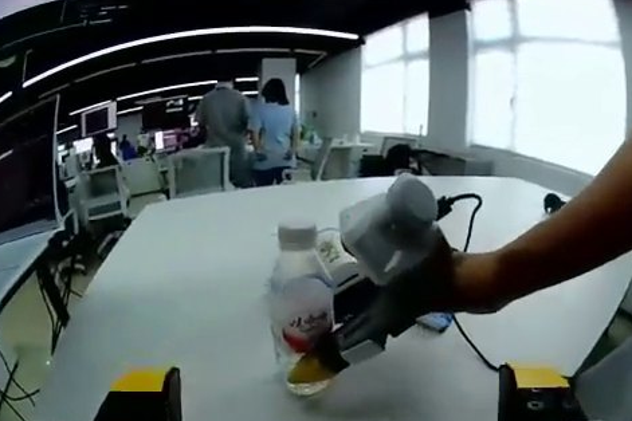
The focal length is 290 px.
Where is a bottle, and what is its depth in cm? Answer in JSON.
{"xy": [301, 288], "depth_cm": 22.7}
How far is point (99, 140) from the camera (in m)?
1.842
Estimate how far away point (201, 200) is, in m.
1.002
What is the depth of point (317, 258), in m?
0.235
